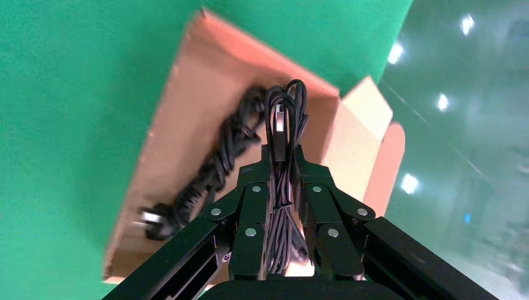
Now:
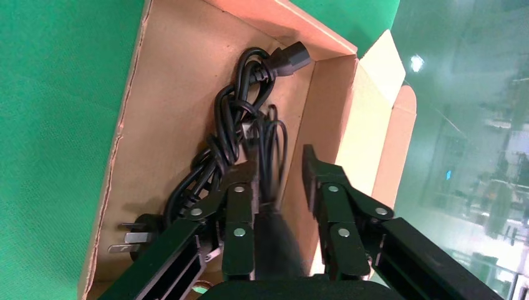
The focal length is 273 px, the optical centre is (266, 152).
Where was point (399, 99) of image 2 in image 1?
[388, 134]
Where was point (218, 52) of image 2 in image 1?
[227, 88]
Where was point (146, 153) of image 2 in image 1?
[166, 157]
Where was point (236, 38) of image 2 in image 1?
[243, 78]
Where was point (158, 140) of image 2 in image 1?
[176, 149]
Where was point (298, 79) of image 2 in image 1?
hidden
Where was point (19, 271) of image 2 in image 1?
[69, 230]
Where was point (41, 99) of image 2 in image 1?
[101, 112]
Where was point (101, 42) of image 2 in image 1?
[145, 76]
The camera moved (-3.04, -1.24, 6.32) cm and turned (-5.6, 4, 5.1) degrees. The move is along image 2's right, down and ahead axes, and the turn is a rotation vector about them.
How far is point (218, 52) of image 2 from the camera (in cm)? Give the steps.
Same point in image 1: (227, 88)
Lens distortion: small
With the camera's turn undone = (227, 88) rotated by (5.6, -4, -5.1) degrees = (199, 63)
Shift in x = 199 - 218 = -19 px
Pixels from centre = 199 - 266 = -67 px
Depth = (focal length * move right - pixels from centre * move ahead) / shift = (273 * (-3.04) - (-67) * 6.32) / (-19) = (-829.92 - (-423.44)) / (-19) = -406.48 / (-19) = 21.4 cm
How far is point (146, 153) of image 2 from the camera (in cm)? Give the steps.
Same point in image 1: (166, 157)
Lens distortion: small
With the camera's turn undone = (166, 157) rotated by (5.6, -4, -5.1) degrees = (143, 140)
Shift in y = 140 - 153 = -13 px
Pixels from centre = 140 - 152 = -12 px
Depth = (focal length * move down - pixels from centre * move ahead) / shift = (273 * (-1.24) - (-12) * 6.32) / (-13) = (-338.52 - (-75.84)) / (-13) = -262.68 / (-13) = 20.2 cm
